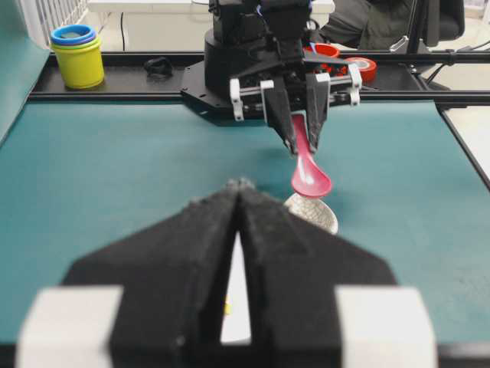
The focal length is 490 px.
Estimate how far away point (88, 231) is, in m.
0.534
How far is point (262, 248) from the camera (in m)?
0.072
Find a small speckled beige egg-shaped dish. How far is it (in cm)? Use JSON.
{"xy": [313, 211], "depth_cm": 51.3}
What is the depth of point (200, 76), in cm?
78.6
